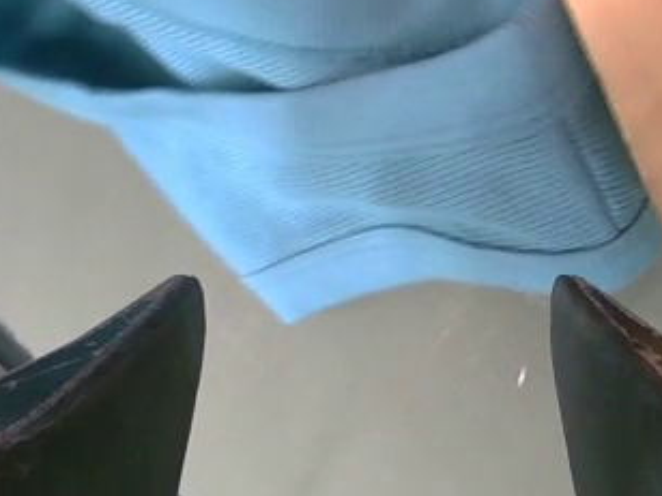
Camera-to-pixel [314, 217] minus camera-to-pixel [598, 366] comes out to four inches.
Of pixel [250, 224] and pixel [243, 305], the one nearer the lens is pixel [250, 224].
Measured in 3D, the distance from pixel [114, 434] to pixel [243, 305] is six inches.
